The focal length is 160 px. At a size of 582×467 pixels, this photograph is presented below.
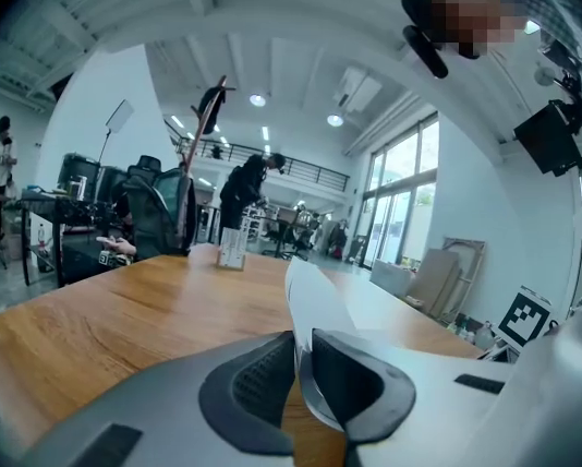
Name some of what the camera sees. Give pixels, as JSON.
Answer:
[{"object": "lifted page", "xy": [313, 297]}]

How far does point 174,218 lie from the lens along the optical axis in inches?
24.72

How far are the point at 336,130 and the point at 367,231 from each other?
13.007ft

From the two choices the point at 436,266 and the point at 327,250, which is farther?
the point at 327,250

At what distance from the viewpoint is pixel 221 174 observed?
5748 mm

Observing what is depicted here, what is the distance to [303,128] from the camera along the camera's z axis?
5.557m

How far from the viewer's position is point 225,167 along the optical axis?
225.56 inches

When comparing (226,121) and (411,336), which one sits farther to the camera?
(226,121)

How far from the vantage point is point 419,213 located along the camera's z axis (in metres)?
3.042

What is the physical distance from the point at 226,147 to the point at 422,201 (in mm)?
6539

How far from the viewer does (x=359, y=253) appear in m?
4.692

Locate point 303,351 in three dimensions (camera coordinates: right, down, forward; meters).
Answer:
(0.007, 0.075, 0.090)

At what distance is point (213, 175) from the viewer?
227.67 inches

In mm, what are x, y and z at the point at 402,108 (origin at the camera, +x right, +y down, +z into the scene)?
(2697, -3191, 3114)

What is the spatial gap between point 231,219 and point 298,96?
5.084 meters

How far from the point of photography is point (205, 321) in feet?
0.798

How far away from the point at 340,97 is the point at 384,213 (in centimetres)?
363.9

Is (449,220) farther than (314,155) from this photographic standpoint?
No
